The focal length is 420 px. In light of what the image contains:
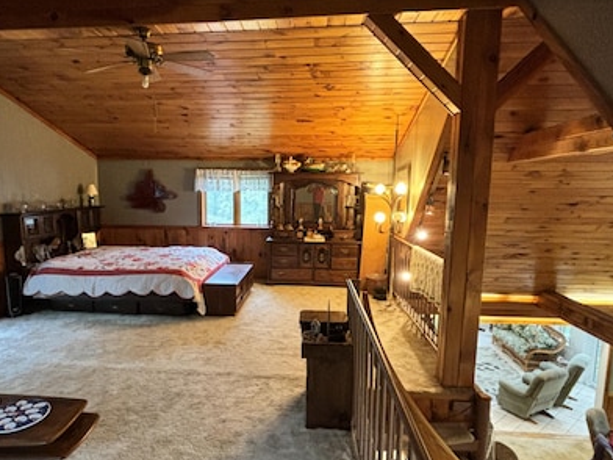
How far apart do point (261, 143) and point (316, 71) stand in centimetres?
228

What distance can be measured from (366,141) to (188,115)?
273 centimetres

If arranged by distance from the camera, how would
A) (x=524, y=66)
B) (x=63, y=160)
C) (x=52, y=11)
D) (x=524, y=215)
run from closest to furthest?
(x=52, y=11)
(x=524, y=66)
(x=524, y=215)
(x=63, y=160)

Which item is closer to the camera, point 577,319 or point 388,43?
point 388,43

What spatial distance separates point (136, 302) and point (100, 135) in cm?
300

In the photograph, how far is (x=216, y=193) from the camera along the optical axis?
24.7ft

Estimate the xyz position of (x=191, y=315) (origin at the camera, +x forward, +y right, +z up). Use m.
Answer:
(5.09, -1.46, -1.07)

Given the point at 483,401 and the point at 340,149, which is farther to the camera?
the point at 340,149

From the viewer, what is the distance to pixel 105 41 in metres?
4.03

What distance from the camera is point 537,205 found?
15.5ft

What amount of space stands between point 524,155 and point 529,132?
212 mm

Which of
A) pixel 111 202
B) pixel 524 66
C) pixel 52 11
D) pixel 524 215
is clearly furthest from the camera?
pixel 111 202

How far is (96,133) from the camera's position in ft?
20.9

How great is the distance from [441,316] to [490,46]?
1.76 metres

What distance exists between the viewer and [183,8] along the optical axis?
2704mm

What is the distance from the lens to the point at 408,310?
14.9 ft

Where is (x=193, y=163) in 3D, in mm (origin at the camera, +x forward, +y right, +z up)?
(7395, -2070, 1176)

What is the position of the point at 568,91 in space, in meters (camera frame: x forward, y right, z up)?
(3.72, 2.12, 1.13)

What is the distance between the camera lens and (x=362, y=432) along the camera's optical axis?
2274 millimetres

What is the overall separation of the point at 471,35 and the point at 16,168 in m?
5.38

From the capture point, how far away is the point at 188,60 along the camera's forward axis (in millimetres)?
3404

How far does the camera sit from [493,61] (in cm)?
276

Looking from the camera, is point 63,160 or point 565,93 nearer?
point 565,93
